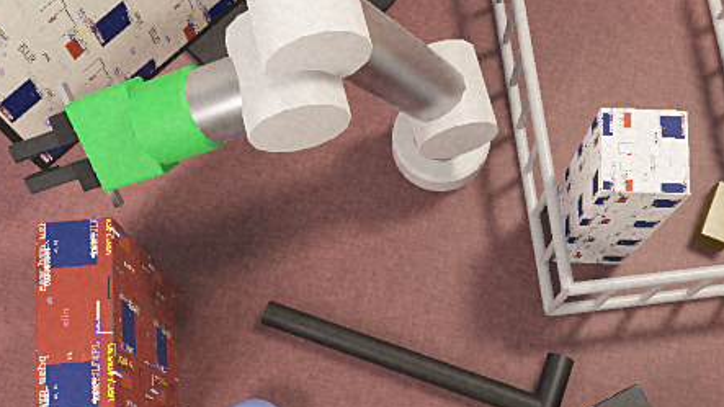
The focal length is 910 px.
What depth would a depth sensor at the camera report for the block at <719, 216>?

90.0cm from the camera.

the depth at pixel <90, 237>?

Roughly 70.8cm.

Work out how far the block at <719, 216> is from pixel <90, 66>.

61.8cm

What's the 3D distance pixel <174, 321> to pixel <363, 107>?

That's roughly 30.1cm.

Using depth, how far is pixel <90, 237> from pixel <93, 205>?

They're about 25.3cm apart.

Compute the norm of the vector from pixel <160, 347> to pixel <41, 303>.

About 16.2cm.

